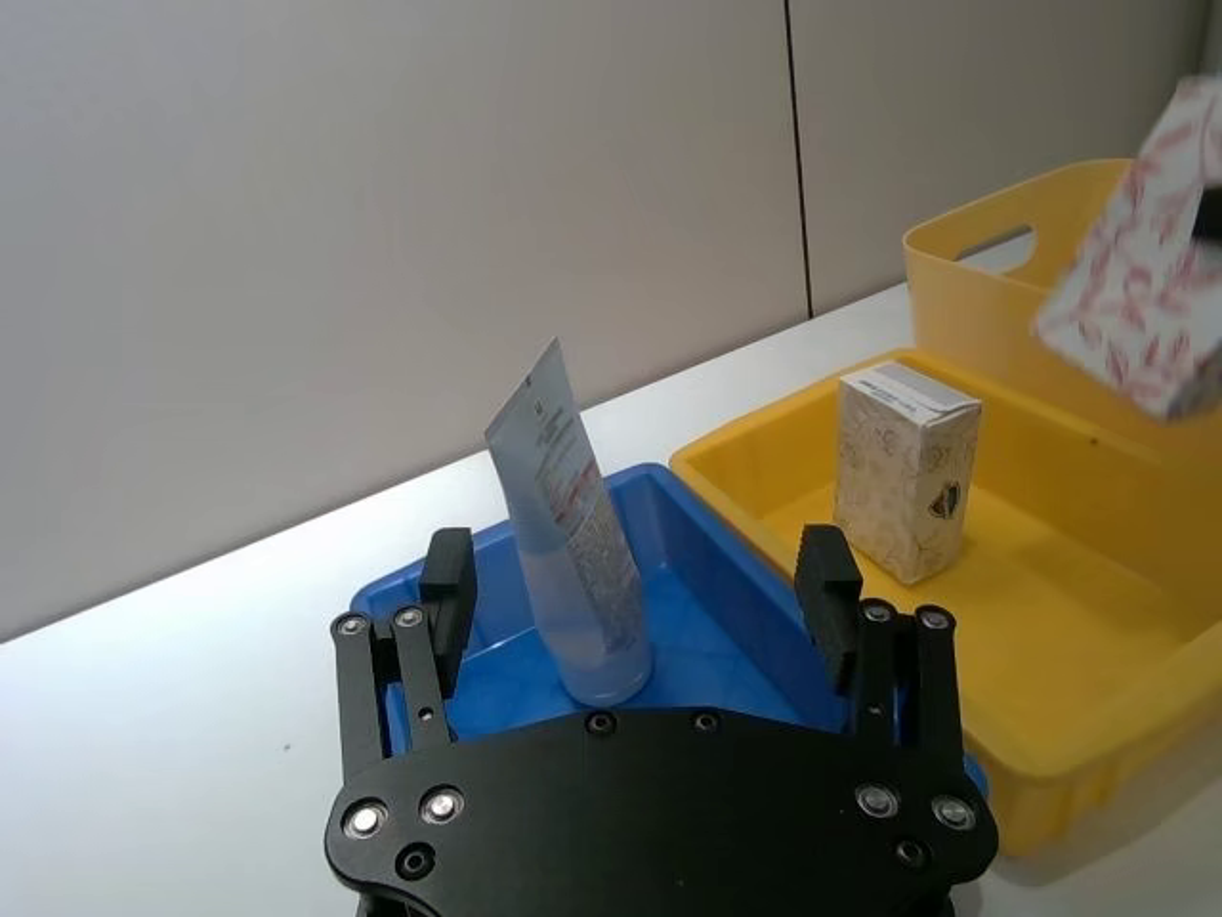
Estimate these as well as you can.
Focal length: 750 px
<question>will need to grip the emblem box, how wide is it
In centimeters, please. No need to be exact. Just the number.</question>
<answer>6</answer>
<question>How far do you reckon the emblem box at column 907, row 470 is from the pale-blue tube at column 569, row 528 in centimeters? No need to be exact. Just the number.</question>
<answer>17</answer>
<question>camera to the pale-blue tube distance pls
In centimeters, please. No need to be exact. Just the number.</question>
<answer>27</answer>
